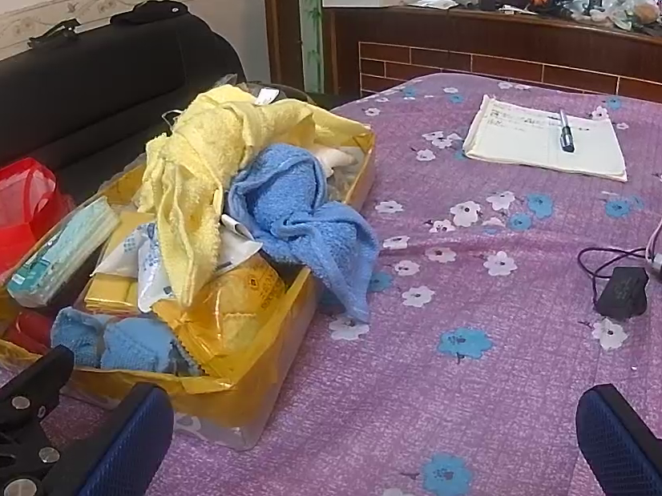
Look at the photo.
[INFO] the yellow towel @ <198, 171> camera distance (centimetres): 24.2
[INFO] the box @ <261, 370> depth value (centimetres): 19.8
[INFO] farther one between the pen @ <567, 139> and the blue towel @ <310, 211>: pen
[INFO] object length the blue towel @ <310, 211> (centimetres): 9.9
